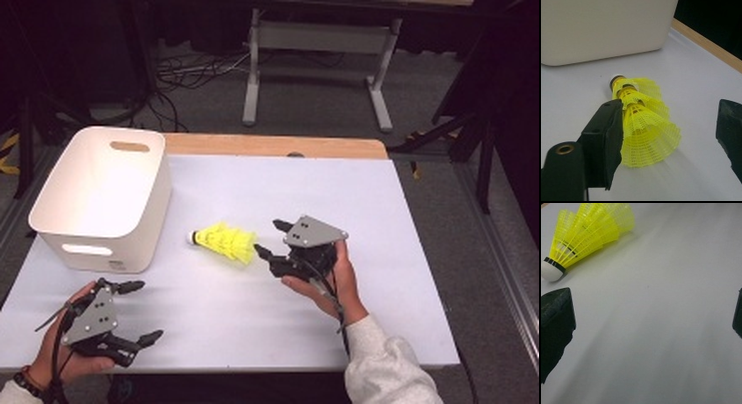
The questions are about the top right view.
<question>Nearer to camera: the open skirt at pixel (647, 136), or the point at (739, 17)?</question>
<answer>the open skirt at pixel (647, 136)</answer>
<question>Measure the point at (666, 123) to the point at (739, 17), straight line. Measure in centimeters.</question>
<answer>around 140 centimeters</answer>
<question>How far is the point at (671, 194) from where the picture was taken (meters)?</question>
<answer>around 0.19 meters</answer>
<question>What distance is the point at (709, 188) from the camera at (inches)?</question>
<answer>around 8 inches</answer>
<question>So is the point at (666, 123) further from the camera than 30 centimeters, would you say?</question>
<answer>no</answer>
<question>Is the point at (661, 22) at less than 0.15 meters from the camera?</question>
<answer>no</answer>
